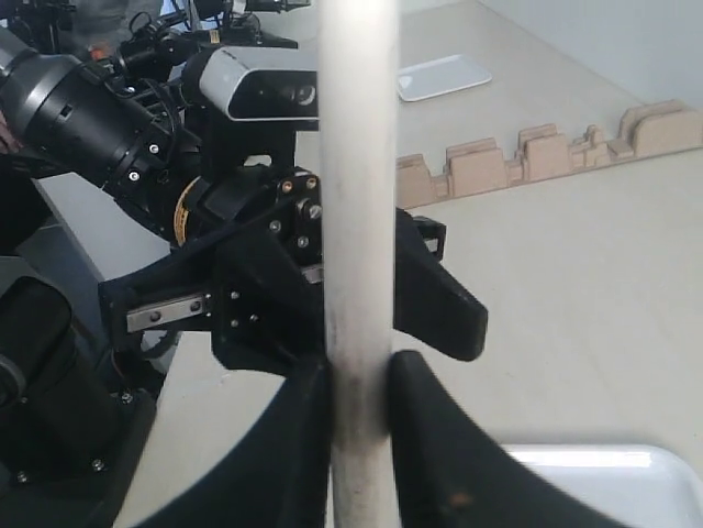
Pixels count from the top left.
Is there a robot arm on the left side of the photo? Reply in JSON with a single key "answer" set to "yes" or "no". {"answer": "yes"}
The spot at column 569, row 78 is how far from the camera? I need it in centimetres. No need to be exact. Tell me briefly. 104 cm or so.
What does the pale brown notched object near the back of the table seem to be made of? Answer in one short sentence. It seems to be made of wood.
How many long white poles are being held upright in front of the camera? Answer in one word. One
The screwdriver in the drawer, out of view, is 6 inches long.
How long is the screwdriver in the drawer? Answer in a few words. 6 inches long
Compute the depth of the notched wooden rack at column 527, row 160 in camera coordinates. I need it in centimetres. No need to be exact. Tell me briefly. About 75 cm from the camera.
